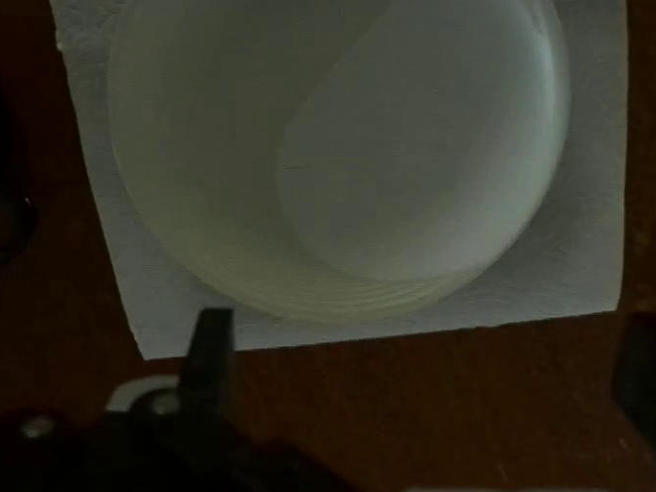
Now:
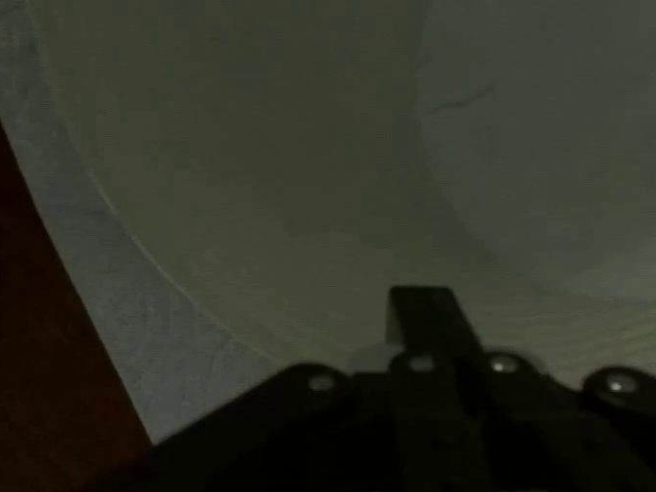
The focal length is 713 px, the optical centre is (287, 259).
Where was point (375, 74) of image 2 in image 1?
[262, 147]
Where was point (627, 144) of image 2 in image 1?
[371, 207]
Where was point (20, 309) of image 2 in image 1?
[66, 211]
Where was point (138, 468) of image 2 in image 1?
on the gripper
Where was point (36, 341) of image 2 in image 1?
[70, 228]
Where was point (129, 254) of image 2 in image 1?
[127, 198]
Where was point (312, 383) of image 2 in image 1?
on the gripper
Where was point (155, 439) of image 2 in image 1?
[120, 290]
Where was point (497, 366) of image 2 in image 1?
on the gripper
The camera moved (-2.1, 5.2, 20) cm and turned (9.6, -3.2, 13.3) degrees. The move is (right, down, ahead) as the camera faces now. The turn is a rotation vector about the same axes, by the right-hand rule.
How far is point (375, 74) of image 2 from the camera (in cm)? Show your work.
In image 1: (262, 147)
Lens distortion: small
Without the rotation = (262, 147) rotated by (-9.6, 3.2, -13.3) degrees = (291, 270)
Parallax in y = 270 - 74 = 196 px
Pixels from centre = 270 - 259 = 11 px
Depth = (focal length × move down - pixels from centre × move ahead) / parallax = (713 × 5.2 - 11 × 20) / 196 = (3707.6 - 220) / 196 = 3487.6 / 196 = 17.8 cm
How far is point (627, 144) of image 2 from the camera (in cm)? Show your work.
In image 1: (371, 207)
Lens distortion: small
Without the rotation = (371, 207) rotated by (-9.6, 3.2, -13.3) degrees = (411, 303)
Parallax in x = 411 - 627 = -216 px
Pixels from centre = 411 - 287 = 124 px
Depth = (focal length × move right - pixels from centre × move ahead) / parallax = (713 × (-2.1) - 124 × 20) / (-216) = (-1497.3 - 2480) / (-216) = -3977.3 / (-216) = 18.4 cm
